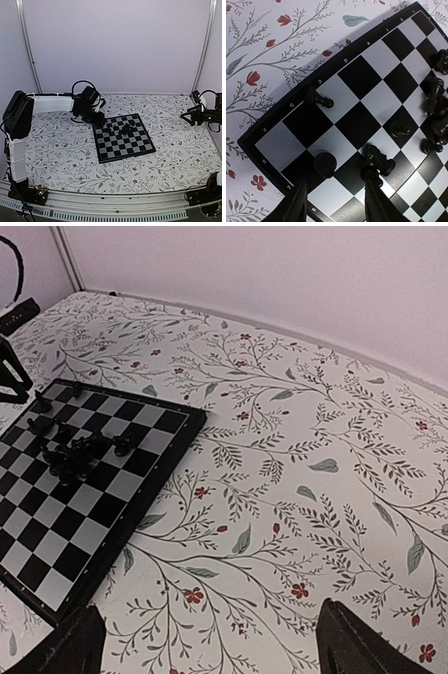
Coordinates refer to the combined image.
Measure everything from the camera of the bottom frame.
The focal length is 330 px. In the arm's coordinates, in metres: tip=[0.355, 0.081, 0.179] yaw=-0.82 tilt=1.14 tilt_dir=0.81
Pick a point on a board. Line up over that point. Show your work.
Board: pixel (57, 525)
Spot straight below the gripper: (240, 660)
Error right in the picture ≈ -0.178 m
Error up in the picture ≈ 0.129 m
Picture right, in the arm's axes = (cos(yaw), sin(yaw)) = (cos(-0.82), sin(-0.82)) = (0.682, -0.731)
Picture up, in the arm's axes = (-sin(yaw), cos(yaw)) = (0.731, 0.682)
Move = error right · picture right + error up · picture up = -0.178 · (0.682, -0.731) + 0.129 · (0.731, 0.682) = (-0.027, 0.218) m
New position = tip + move = (0.355, 0.081) + (-0.027, 0.218) = (0.328, 0.299) m
Length of the move = √((-0.027)² + 0.218²) = 0.220 m
Lined up before moving (within 0.02 m)? 0.220 ≥ 0.02, so no
